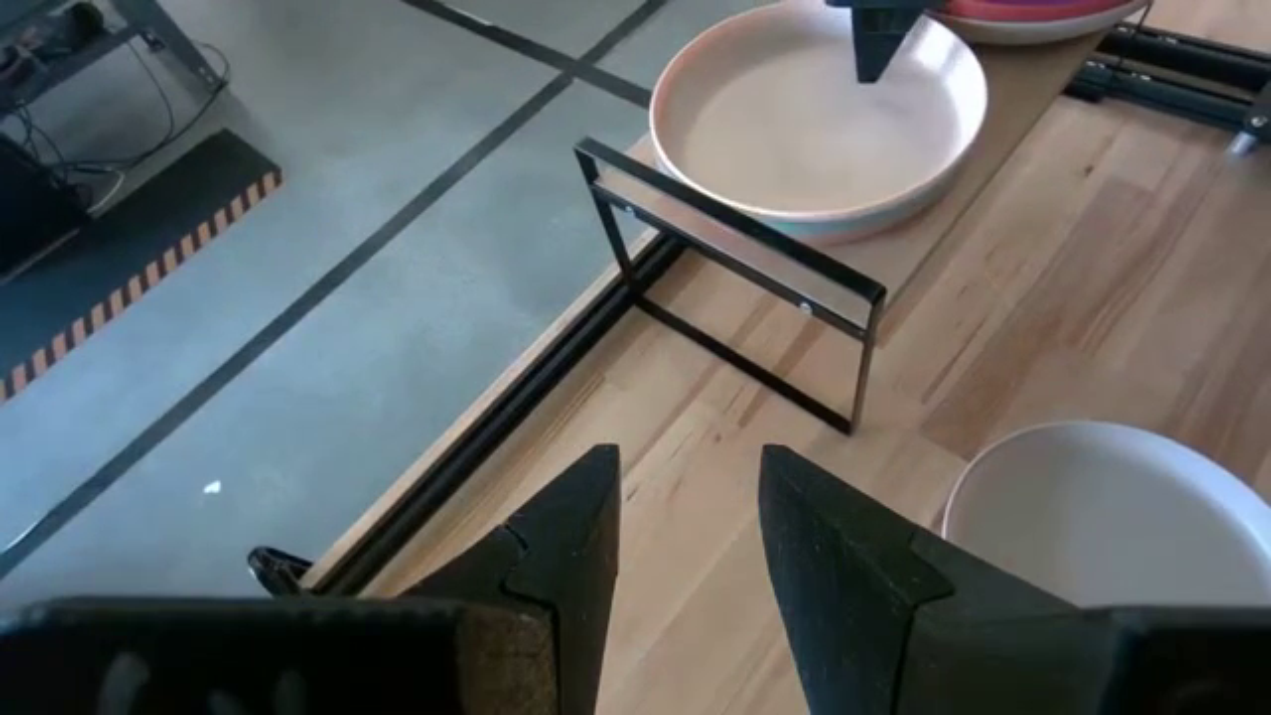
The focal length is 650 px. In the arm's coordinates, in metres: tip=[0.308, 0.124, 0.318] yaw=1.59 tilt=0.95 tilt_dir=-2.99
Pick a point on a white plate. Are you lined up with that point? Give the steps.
White plate: pixel (827, 151)
Spot straight below the gripper: (762, 701)
Error right in the picture ≈ 0.074 m
Error up in the picture ≈ 0.278 m
Picture right, in the arm's axes = (cos(yaw), sin(yaw)) = (cos(1.59), sin(1.59)) = (-0.019, 1.000)
Picture up, in the arm's axes = (-sin(yaw), cos(yaw)) = (-1.000, -0.019)
Move = error right × picture right + error up × picture up = 0.074 × (-0.019, 1.000) + 0.278 × (-1.000, -0.019) = (-0.279, 0.069) m
New position = tip + move = (0.308, 0.124) + (-0.279, 0.069) = (0.029, 0.193) m
Length of the move = √((-0.279)² + 0.069²) = 0.287 m
Lined up (within 0.02 m)? 0.287 ≥ 0.02, so no
